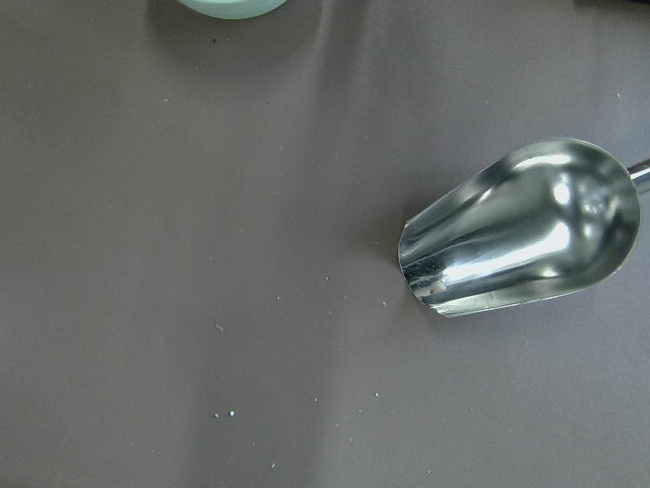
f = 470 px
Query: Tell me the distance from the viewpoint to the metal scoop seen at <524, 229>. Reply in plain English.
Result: It's about 30.2 cm away.
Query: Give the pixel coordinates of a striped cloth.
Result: I can't spot any striped cloth.
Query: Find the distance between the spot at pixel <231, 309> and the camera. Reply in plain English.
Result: That's 33.6 cm.
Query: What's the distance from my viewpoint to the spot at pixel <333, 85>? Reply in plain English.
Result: It's roughly 34.7 cm from the lens.
